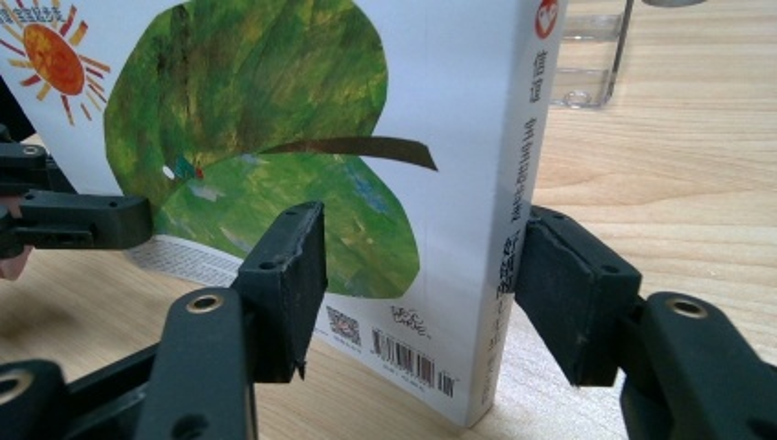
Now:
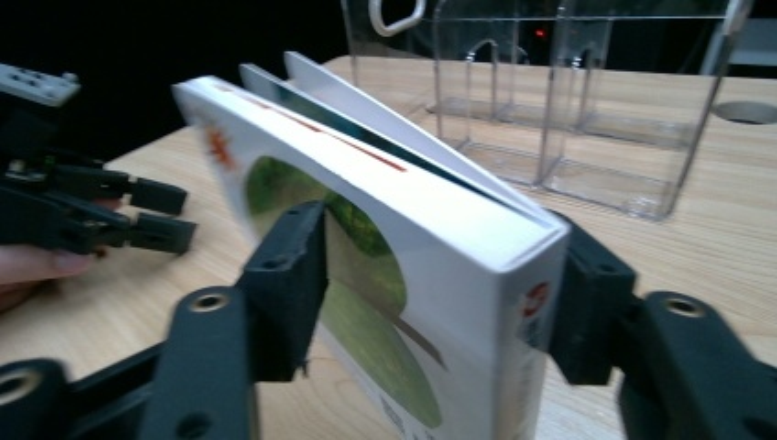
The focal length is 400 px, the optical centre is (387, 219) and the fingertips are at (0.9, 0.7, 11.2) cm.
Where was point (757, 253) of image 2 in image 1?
[691, 123]
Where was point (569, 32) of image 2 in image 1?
out of view
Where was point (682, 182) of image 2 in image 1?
[616, 69]
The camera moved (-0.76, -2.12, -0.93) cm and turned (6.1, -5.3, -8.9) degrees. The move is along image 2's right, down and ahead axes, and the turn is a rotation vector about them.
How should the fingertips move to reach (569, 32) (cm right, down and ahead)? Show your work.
Same point in image 1: out of view, so can't triangulate
Depth: about 23.5 cm
Right of the camera: about 10.8 cm
Down from the camera: about -11.1 cm
Offset = (right, down, depth) - fingertips = (10.8, -11.1, 23.5) - (0.9, 0.7, 11.2) = (9.9, -11.8, 12.3) cm
Between the fingers? no
